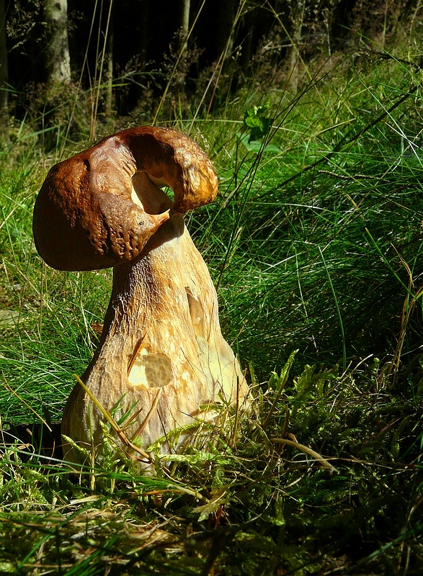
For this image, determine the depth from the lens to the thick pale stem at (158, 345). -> 14.9 inches
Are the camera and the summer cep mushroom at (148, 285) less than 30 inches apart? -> Yes
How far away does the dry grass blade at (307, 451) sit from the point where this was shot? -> 12.9 inches
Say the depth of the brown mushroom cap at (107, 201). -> 13.6 inches
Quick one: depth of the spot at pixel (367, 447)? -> 14.4 inches
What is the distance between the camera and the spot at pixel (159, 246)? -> 15.1 inches
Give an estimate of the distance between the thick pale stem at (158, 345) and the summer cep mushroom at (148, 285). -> 1.3 inches
